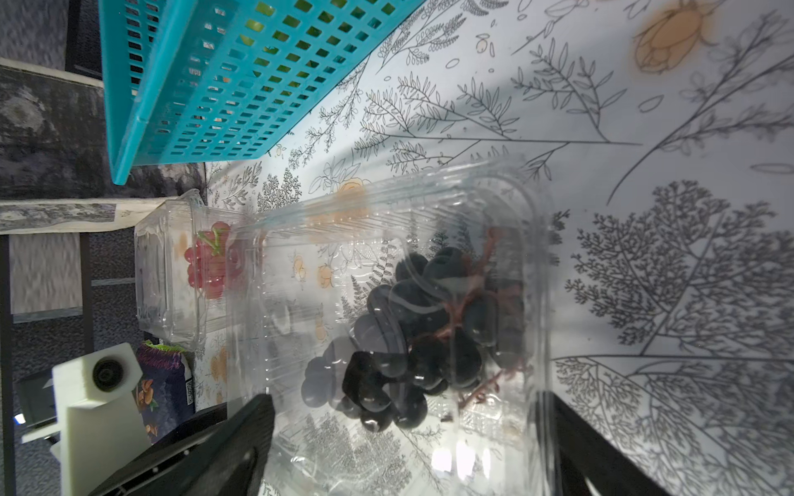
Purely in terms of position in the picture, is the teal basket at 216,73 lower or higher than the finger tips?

higher

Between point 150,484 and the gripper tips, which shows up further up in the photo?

the gripper tips

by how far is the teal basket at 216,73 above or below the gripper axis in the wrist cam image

10.1 centimetres up

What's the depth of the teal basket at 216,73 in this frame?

15.3 centimetres

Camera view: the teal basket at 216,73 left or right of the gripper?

left

